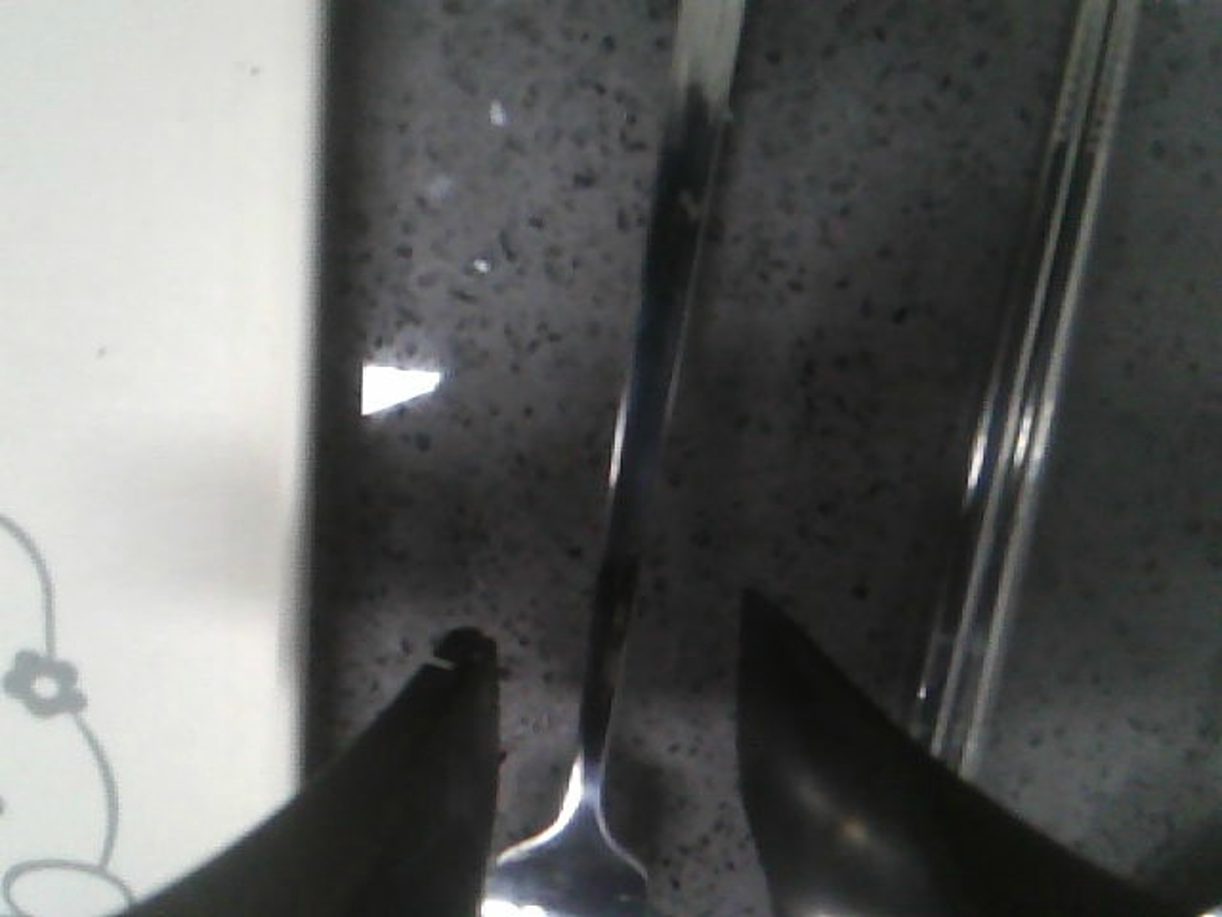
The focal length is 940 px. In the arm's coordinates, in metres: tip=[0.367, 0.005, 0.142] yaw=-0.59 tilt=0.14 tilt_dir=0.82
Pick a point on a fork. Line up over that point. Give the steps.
Fork: at (569, 870)
Spot straight below the gripper: (622, 611)
Error right in the picture ≈ -0.009 m
Error up in the picture ≈ -0.044 m
Picture right, in the arm's axes = (cos(yaw), sin(yaw)) = (cos(-0.59), sin(-0.59)) = (0.831, -0.556)
Picture up, in the arm's axes = (-sin(yaw), cos(yaw)) = (0.556, 0.831)
Move = error right × picture right + error up × picture up = -0.009 × (0.831, -0.556) + (-0.044) × (0.556, 0.831) = (-0.032, -0.032) m
Target = tip + move = (0.367, 0.005) + (-0.032, -0.032) = (0.335, -0.027) m
Distance to move = √((-0.032)² + (-0.032)²) = 0.045 m
Lined up already (within 0.02 m)? 0.045 ≥ 0.02, so no
